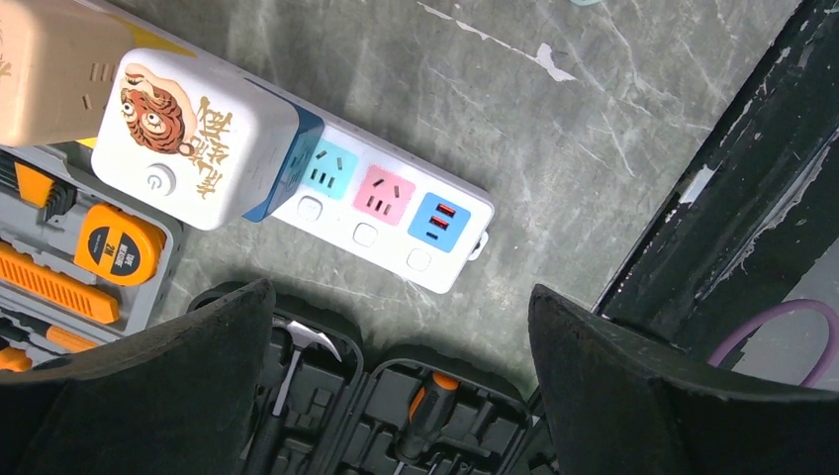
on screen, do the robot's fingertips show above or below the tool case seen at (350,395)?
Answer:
Above
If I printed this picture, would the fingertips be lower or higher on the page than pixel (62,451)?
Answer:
Higher
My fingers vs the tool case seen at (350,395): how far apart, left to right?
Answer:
4.9 cm to the left
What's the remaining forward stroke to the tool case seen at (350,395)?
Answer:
Approx. 4.0 cm
